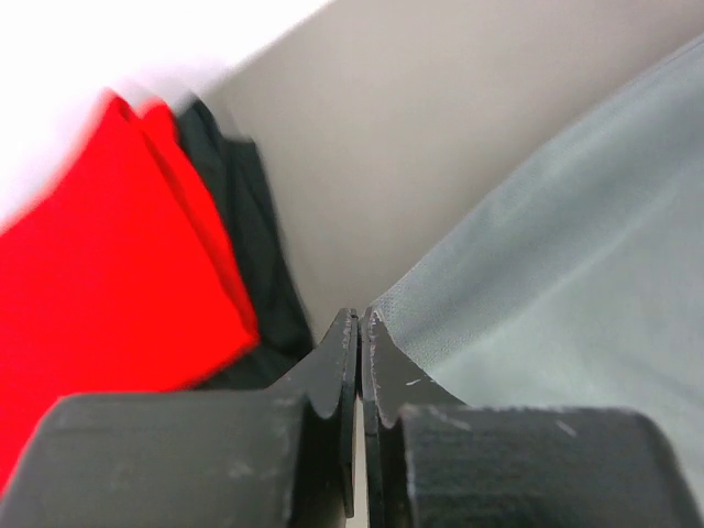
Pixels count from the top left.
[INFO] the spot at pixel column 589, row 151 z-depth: 23.9 cm
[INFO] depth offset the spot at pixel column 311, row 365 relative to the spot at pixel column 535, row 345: -15.2 cm
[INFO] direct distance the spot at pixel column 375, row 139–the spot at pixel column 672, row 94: 17.6 cm
